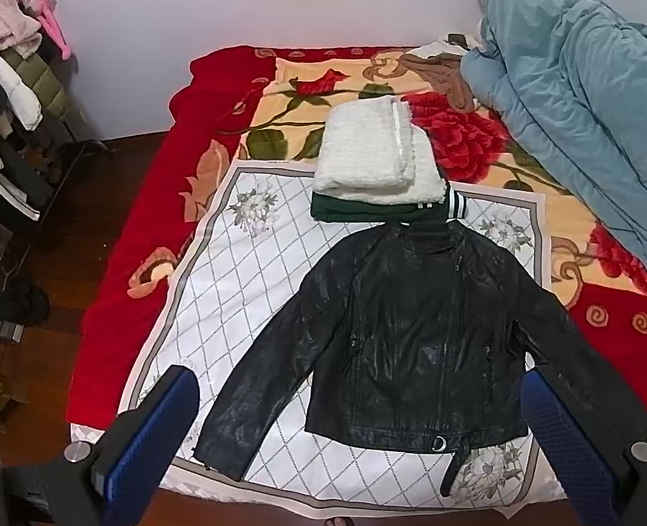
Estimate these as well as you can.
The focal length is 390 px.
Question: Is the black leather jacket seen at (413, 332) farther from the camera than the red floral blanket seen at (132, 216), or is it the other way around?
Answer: the red floral blanket

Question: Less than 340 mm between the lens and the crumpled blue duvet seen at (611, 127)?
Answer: no

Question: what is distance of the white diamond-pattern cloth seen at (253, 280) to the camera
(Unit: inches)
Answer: ~34.9 in

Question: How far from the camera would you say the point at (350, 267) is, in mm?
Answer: ~860 mm

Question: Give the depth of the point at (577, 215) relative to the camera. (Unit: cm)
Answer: ~90.3 cm

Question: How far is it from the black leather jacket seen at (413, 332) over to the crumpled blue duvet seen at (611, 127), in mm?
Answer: ~750 mm

